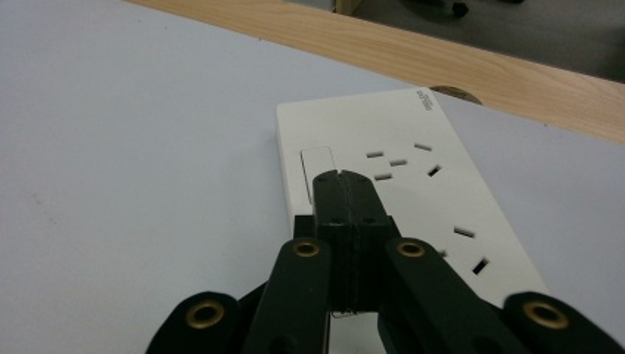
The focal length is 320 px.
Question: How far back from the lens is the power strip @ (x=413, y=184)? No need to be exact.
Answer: 14 centimeters

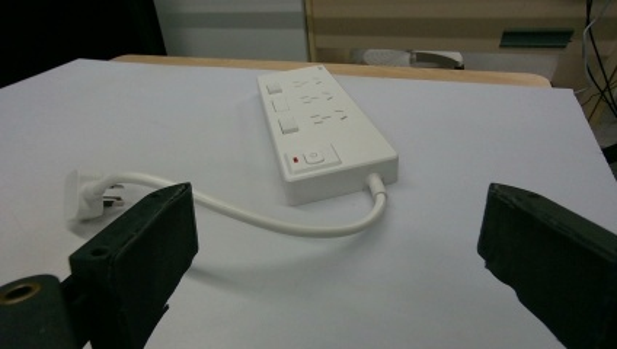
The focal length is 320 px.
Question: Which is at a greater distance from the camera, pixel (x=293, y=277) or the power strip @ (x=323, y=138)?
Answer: the power strip @ (x=323, y=138)

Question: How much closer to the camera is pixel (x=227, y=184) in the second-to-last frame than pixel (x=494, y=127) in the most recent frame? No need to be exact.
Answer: 13 centimeters

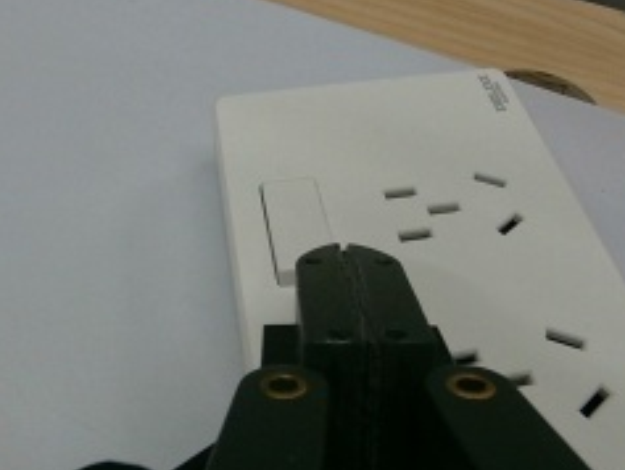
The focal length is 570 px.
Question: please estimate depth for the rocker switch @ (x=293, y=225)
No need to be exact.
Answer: 13 centimeters

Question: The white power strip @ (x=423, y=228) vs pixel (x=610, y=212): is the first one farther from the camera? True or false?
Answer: false

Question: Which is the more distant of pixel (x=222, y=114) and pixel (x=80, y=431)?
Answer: pixel (x=222, y=114)

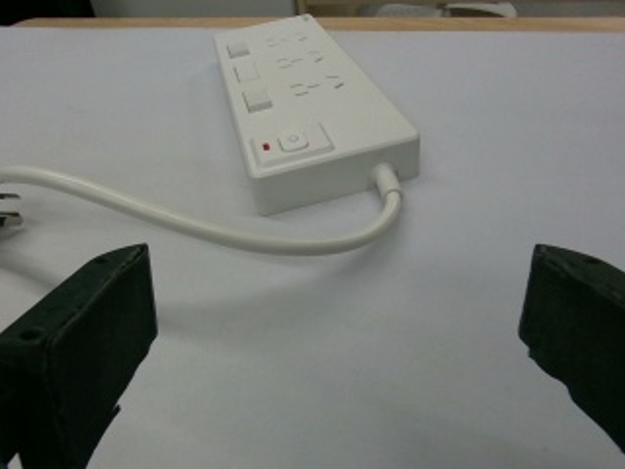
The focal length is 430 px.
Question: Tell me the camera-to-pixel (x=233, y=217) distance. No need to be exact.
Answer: 22 centimeters

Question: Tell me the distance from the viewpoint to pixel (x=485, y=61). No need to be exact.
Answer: 31 centimeters

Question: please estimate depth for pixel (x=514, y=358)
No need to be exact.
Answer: 15 centimeters

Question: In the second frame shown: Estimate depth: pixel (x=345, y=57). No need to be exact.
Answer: 179 centimeters

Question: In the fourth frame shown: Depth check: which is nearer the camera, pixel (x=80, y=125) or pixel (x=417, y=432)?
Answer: pixel (x=417, y=432)

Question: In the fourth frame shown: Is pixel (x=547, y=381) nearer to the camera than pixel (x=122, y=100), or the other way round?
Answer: pixel (x=547, y=381)

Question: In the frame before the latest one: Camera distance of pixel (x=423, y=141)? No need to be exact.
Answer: 15 centimeters

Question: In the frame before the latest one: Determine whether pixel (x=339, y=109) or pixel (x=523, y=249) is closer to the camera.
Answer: pixel (x=523, y=249)

